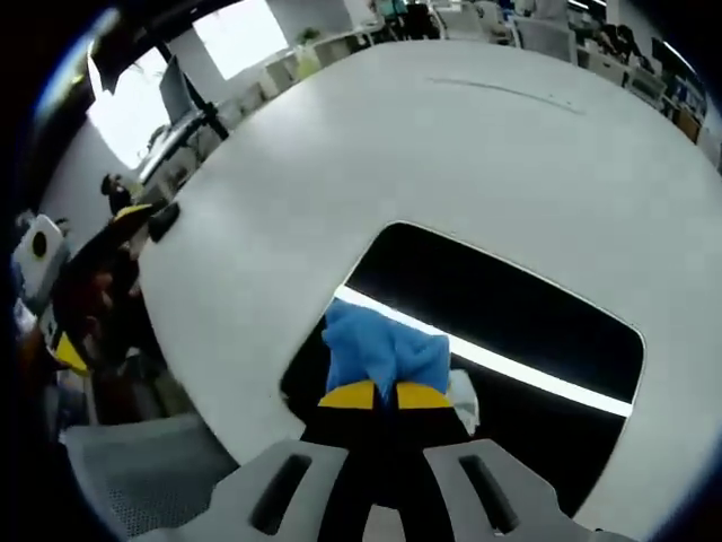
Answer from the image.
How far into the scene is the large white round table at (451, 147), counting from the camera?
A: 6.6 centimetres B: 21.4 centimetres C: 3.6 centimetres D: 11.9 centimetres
B
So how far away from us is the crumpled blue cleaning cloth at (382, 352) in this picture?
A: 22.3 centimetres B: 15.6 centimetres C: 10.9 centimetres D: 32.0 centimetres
C
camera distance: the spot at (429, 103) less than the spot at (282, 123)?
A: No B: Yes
B
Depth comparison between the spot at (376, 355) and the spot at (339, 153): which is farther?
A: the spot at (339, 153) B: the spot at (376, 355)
A
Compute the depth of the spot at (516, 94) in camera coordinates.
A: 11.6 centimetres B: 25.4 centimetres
B
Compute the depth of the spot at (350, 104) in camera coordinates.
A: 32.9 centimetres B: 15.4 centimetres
A
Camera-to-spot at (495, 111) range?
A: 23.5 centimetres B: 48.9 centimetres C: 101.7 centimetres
A
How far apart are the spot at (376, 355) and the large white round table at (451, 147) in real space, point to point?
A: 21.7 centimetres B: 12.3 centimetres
A
